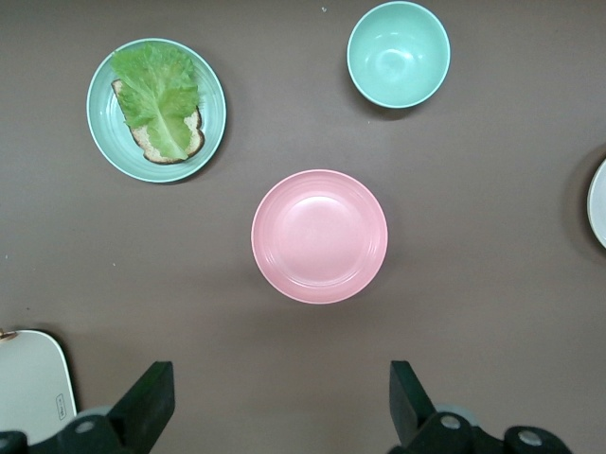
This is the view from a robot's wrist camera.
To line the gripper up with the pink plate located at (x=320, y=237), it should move 1.2 inches to the right and 0.7 inches up.
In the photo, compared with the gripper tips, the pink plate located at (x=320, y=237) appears higher.
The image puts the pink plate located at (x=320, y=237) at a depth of 21.8 inches.
